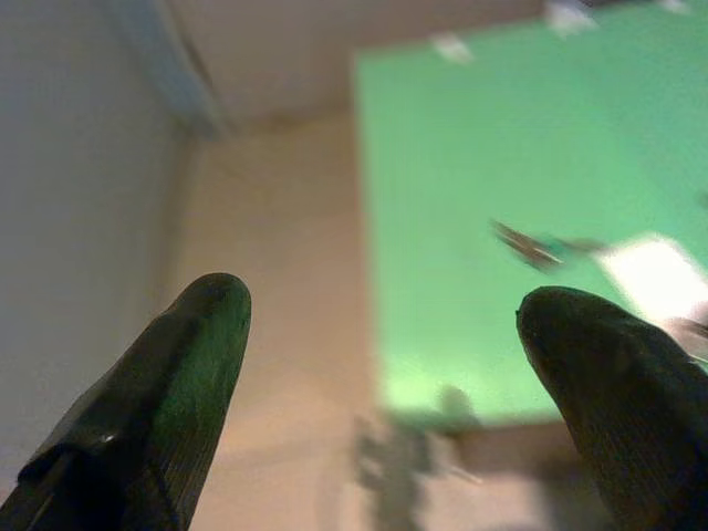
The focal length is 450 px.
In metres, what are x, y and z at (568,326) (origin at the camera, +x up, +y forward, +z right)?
(-0.011, 0.083, 0.039)

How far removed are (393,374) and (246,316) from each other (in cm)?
22.1

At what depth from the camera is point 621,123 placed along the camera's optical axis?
1.345ft

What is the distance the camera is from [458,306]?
1.075 feet

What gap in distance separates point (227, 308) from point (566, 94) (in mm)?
463

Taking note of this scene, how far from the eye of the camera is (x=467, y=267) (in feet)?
1.133

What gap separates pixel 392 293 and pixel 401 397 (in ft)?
0.266

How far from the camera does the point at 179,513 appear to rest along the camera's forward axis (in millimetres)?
67

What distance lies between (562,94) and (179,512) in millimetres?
491

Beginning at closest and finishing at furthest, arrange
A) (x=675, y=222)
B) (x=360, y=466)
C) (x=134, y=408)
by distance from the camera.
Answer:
(x=134, y=408), (x=675, y=222), (x=360, y=466)

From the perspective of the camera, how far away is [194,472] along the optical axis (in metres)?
0.070

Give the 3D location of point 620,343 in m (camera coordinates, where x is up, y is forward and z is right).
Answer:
(-0.012, 0.069, 0.041)

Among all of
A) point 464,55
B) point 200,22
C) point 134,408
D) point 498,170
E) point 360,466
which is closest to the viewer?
point 134,408

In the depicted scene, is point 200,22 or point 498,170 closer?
point 498,170

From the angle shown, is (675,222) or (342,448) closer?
(675,222)

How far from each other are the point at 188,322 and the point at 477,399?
0.249 meters

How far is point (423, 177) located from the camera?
1.352ft

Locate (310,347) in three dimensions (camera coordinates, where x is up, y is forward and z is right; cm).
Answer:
(-15.8, 87.5, -9.3)

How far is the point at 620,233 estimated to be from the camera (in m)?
0.339

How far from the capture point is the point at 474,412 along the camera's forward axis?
285mm

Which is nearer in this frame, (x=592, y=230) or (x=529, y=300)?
(x=529, y=300)

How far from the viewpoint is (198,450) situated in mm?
72

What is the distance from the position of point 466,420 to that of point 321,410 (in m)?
0.590
